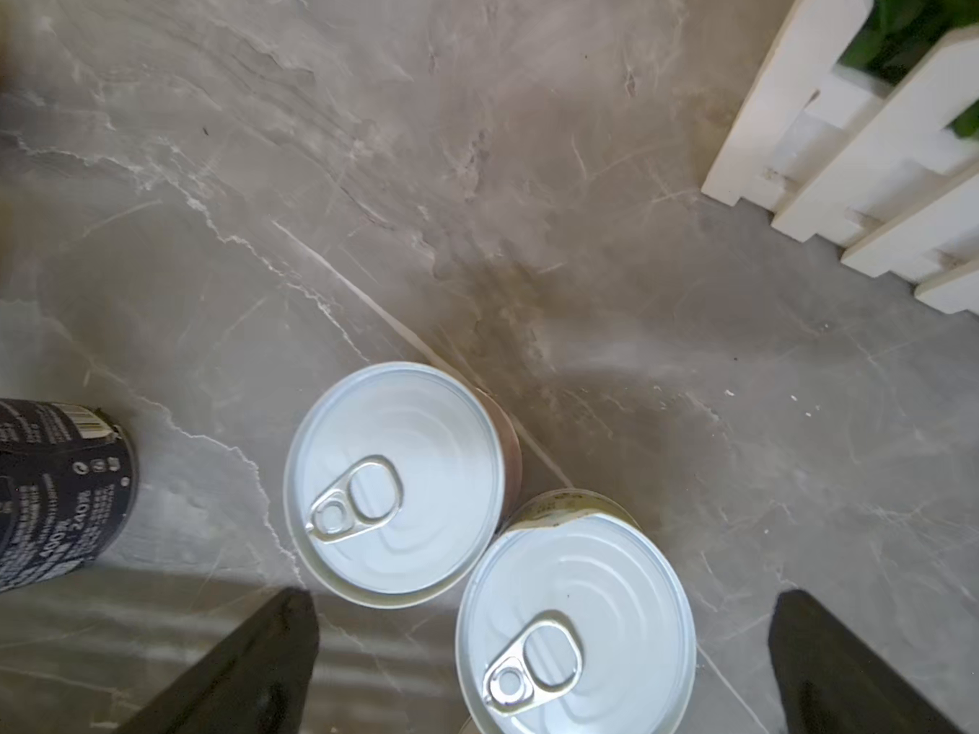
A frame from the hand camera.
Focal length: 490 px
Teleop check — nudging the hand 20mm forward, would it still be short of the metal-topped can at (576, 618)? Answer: Yes.
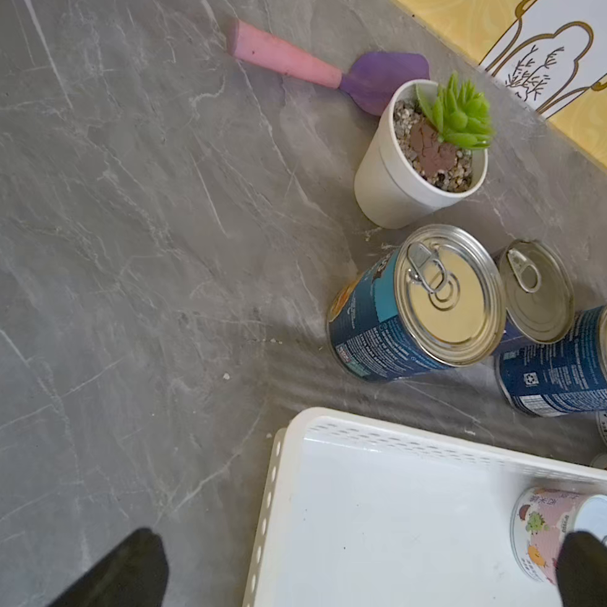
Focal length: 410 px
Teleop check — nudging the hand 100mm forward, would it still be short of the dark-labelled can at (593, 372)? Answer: Yes.
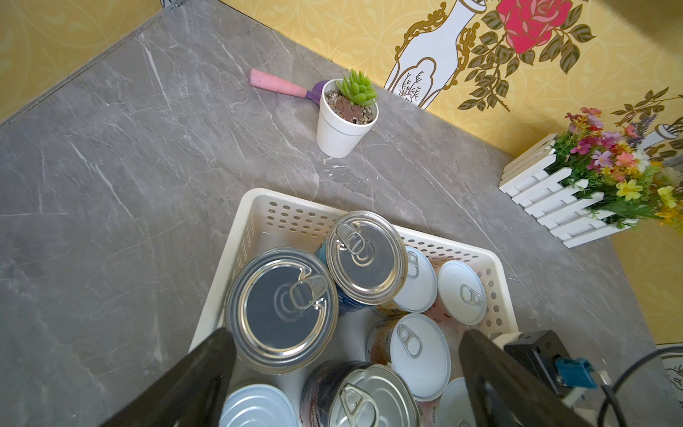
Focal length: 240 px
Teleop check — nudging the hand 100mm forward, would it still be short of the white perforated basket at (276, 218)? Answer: Yes.
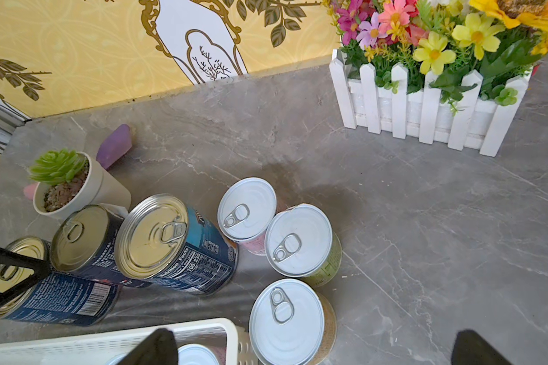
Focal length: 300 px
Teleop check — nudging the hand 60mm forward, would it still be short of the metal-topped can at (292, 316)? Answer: Yes.
